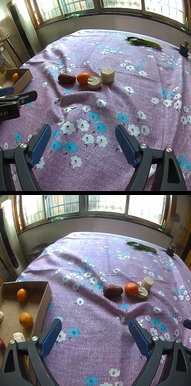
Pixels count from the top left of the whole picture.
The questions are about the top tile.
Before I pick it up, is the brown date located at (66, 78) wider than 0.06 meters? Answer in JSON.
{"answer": false}
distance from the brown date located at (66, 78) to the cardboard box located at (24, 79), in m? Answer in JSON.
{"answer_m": 0.160}
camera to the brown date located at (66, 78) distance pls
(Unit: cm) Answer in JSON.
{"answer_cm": 25.1}
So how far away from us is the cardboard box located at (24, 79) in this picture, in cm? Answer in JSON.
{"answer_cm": 28.8}
